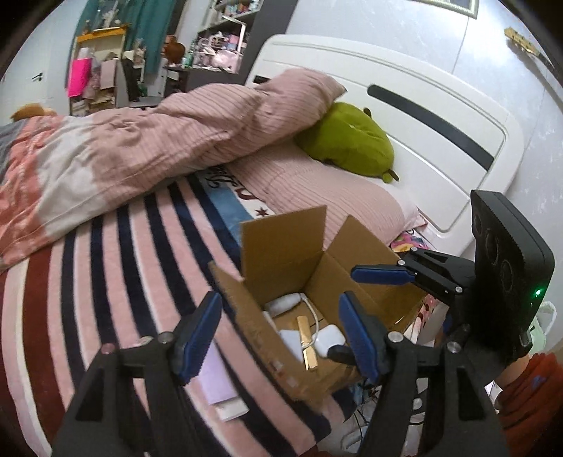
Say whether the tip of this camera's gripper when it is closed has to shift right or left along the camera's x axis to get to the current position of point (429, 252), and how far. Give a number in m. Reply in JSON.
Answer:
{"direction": "right", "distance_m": 0.147}

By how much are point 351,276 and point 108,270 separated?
37.5cm

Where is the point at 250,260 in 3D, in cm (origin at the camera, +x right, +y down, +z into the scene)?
(-3.3, 2.5, 23.5)

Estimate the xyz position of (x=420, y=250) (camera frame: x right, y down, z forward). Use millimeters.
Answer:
(141, 13, 185)

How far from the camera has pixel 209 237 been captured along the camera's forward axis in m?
0.413

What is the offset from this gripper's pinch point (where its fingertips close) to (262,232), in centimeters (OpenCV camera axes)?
(-1.9, -4.0, 10.2)

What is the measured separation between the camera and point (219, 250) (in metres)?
0.398

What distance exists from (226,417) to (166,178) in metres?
0.524

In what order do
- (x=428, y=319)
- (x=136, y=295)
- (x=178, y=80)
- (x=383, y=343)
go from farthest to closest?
(x=178, y=80), (x=428, y=319), (x=136, y=295), (x=383, y=343)

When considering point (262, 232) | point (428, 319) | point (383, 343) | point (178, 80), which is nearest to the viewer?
point (383, 343)

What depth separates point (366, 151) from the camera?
0.562 metres

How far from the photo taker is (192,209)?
1.509 feet

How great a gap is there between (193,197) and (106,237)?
23.6cm

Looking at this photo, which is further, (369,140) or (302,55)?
(302,55)

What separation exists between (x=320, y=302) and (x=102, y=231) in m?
0.452

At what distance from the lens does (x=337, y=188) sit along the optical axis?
0.520m

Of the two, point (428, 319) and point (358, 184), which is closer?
point (428, 319)

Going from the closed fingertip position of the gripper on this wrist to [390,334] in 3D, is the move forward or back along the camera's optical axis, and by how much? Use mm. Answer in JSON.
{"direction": "back", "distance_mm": 54}

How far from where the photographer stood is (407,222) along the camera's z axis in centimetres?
54.3

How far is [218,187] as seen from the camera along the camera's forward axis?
0.546 metres

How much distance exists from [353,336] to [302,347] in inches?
8.39

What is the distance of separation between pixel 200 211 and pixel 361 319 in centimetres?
44.3

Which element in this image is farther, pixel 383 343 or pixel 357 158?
pixel 357 158

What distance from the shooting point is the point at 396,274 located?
17.2cm

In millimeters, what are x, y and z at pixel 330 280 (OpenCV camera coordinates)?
(75, 64, 315)

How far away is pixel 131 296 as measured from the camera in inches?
10.68

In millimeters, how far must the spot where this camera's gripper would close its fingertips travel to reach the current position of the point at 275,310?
207
